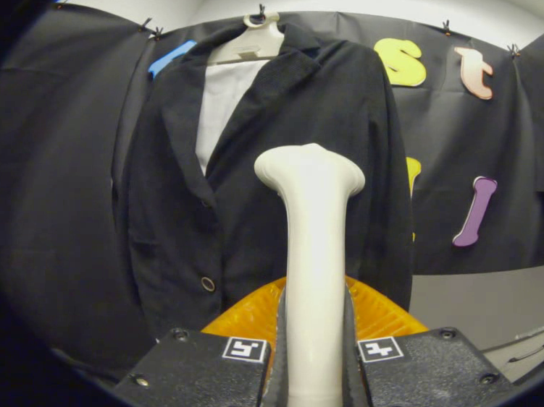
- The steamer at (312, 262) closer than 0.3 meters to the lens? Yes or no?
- yes
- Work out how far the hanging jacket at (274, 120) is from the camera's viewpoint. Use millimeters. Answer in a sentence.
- The hanging jacket at (274, 120) sits 272 millimeters from the camera.
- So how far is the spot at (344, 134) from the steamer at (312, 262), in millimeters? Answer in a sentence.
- Measured point to point, the spot at (344, 134) and the steamer at (312, 262) are 194 millimeters apart.
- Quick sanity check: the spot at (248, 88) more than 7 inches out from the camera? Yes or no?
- yes
